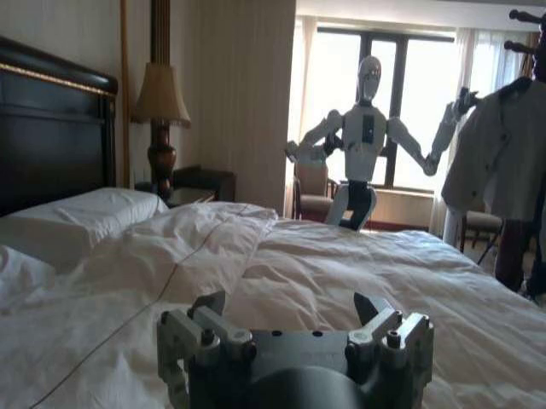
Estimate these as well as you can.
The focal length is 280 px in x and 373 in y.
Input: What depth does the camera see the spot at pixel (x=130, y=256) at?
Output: Roughly 857 millimeters from the viewpoint.
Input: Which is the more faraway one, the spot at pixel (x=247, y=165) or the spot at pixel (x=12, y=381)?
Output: The spot at pixel (x=247, y=165) lies farther out.
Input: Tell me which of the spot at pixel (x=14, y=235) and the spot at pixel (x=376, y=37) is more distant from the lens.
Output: It's the spot at pixel (x=376, y=37).
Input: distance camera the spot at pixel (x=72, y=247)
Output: That's 1000 millimeters.
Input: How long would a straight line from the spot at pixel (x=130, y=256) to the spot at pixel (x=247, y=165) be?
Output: About 2693 millimeters.
